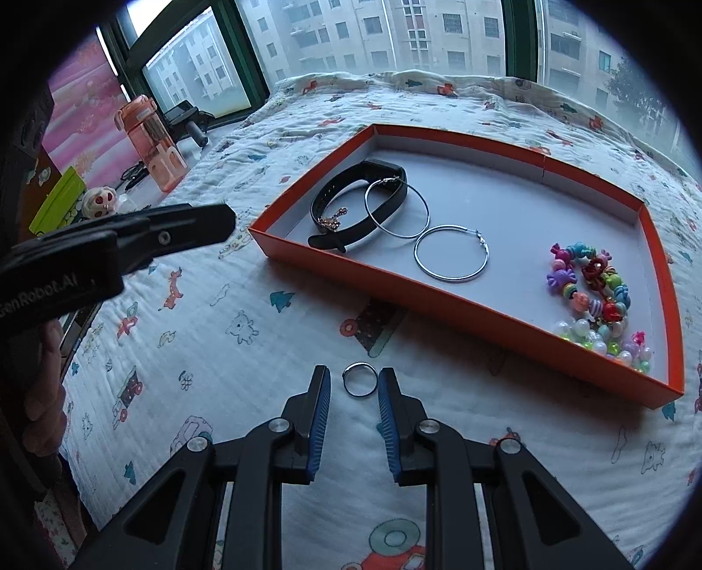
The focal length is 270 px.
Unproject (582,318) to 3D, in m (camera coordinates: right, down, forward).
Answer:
(0.134, 0.009, 0.115)

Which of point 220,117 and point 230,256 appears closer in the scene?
point 230,256

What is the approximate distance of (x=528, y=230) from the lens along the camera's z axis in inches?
6.41

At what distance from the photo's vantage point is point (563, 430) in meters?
0.094

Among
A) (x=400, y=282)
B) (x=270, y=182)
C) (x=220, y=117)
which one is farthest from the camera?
(x=220, y=117)

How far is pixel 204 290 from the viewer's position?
198 millimetres

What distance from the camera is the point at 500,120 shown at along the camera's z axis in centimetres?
26.2

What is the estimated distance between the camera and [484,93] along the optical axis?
296mm

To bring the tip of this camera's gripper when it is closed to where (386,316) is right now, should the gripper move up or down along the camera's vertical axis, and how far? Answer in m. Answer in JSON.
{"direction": "up", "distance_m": 0.029}

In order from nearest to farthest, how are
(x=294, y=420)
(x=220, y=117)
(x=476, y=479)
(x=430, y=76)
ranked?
(x=476, y=479) → (x=294, y=420) → (x=430, y=76) → (x=220, y=117)

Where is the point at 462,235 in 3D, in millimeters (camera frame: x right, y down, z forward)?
(76, -47, 172)

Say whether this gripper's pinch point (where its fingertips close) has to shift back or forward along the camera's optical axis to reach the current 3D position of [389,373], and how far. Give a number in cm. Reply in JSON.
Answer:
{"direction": "back", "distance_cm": 2.0}

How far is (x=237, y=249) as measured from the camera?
21.7cm

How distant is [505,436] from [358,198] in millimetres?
202

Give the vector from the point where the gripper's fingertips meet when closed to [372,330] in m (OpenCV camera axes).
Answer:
(0.010, -0.021, 0.020)

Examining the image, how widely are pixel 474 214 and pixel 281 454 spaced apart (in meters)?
0.194

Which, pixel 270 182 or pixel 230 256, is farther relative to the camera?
pixel 270 182

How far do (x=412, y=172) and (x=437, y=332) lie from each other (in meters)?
0.162

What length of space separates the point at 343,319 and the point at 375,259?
47mm

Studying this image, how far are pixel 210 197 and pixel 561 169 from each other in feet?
1.287

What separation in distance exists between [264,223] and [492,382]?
183 mm

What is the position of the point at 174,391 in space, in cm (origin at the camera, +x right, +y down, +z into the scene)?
(-12.4, 6.1, 15.1)

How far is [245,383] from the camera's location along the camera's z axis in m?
0.146

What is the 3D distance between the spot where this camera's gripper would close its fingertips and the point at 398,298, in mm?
48

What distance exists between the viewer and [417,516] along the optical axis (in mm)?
92

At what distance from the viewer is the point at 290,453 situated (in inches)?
2.74

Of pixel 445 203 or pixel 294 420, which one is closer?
pixel 294 420
